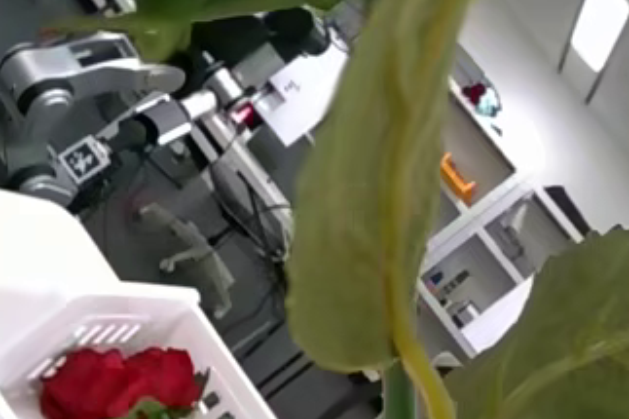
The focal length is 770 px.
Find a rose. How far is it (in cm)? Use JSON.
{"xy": [86, 388], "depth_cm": 60.8}
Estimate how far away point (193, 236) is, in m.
3.737
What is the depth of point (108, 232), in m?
3.390
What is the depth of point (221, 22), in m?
2.150
